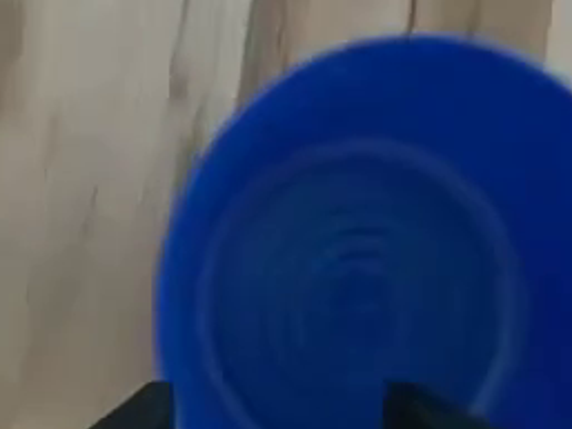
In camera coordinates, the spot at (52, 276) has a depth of 6.8 inches.
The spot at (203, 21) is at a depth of 7.5 inches.
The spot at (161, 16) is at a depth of 7.3 inches.
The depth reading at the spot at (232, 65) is 7.5 inches.
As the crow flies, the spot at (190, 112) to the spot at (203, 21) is 0.9 inches.
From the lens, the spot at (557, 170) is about 7.0 inches away.
